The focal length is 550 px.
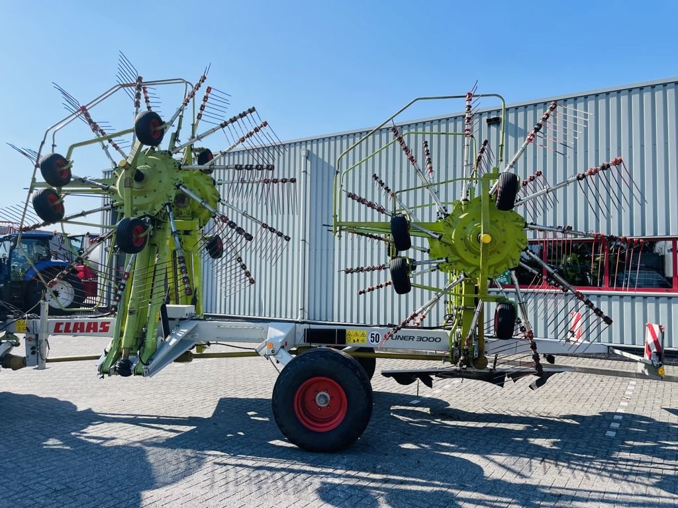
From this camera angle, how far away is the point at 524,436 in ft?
20.7

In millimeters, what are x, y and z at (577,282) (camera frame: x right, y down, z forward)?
(4985, 603, 11570)

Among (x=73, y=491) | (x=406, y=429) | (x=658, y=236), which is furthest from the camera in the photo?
(x=658, y=236)

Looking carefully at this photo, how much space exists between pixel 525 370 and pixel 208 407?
13.7 ft

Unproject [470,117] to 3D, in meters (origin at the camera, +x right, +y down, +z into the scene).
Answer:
(1.66, -1.73, 6.99)

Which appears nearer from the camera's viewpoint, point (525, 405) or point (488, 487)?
point (488, 487)

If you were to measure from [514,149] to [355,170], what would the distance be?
3.94 meters

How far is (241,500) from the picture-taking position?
445 centimetres

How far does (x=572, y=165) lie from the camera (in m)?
11.9

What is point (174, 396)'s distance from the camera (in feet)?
26.7

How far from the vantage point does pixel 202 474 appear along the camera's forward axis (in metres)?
5.00

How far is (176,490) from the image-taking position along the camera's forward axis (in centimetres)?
460

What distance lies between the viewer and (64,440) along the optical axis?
19.6 feet

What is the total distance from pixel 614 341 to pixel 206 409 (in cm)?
832

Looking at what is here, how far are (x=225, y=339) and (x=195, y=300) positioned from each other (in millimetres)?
1245

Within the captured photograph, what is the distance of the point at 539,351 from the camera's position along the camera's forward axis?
674cm

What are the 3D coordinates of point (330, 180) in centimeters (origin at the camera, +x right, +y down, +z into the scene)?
(-24, -196, 1479)

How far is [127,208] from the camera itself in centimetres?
669

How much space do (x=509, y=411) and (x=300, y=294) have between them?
8.26 meters

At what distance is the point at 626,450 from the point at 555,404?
211 cm

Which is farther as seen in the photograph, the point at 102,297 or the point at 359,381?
the point at 102,297

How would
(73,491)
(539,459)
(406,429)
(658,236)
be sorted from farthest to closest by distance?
(658,236)
(406,429)
(539,459)
(73,491)
